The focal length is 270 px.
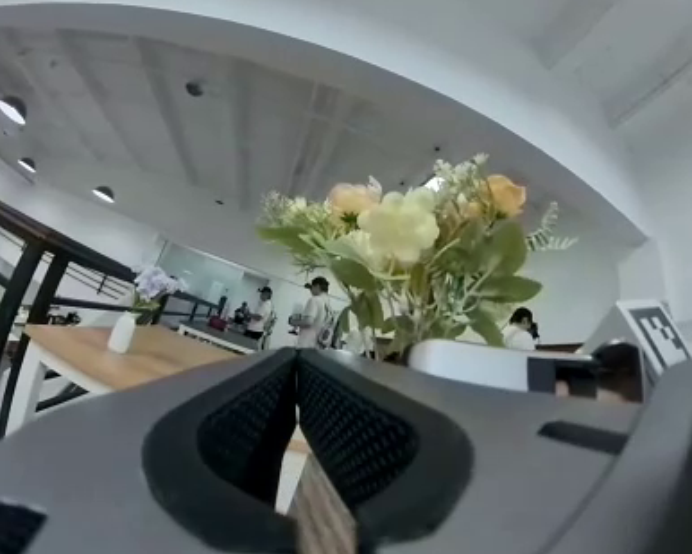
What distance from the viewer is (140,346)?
83.2 cm

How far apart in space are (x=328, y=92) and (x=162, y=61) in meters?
2.289

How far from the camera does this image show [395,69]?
103.8 cm

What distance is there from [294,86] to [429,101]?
2.103 meters

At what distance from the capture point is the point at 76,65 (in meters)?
1.956

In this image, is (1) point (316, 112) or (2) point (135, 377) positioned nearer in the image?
(2) point (135, 377)

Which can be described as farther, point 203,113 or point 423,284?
point 203,113

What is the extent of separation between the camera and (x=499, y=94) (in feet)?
4.265

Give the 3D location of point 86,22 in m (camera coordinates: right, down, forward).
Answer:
(-1.448, -1.429, 0.653)

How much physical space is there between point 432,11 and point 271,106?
2.229 metres

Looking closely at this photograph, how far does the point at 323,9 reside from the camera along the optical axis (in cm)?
102.9

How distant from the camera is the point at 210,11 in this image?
78.6 cm

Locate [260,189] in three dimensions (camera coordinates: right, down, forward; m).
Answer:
(-1.625, -1.686, 4.846)

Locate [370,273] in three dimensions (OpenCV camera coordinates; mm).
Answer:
(16, -2, 182)

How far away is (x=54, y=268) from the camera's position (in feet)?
2.089

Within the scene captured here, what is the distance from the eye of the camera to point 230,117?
3.088 m

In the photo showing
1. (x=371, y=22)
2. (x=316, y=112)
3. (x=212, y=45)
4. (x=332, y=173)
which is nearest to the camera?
(x=212, y=45)

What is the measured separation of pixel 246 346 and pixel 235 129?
9.980 feet

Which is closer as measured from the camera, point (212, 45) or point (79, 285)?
point (212, 45)

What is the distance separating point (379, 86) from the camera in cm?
110.4

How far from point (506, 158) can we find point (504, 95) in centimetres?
38.7

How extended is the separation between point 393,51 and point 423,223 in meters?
1.439

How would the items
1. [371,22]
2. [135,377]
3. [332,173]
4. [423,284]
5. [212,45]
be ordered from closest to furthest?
[423,284] < [135,377] < [212,45] < [371,22] < [332,173]
